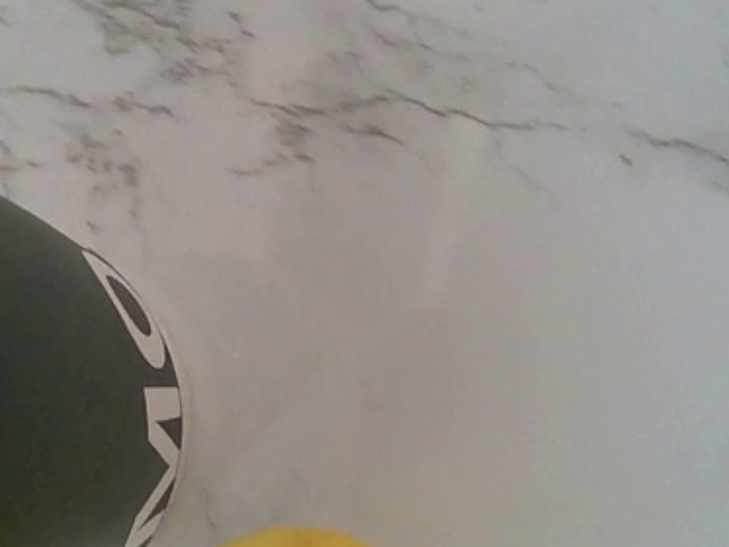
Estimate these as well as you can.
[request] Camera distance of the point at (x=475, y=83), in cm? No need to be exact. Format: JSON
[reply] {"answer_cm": 13}
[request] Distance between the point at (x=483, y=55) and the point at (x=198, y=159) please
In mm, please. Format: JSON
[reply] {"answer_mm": 51}
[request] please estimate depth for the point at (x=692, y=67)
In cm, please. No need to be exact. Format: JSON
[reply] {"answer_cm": 13}
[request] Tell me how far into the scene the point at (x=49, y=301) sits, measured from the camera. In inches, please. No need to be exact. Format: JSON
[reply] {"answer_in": 3}
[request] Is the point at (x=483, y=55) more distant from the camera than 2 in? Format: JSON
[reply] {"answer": true}
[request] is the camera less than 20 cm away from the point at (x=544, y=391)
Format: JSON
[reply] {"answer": true}
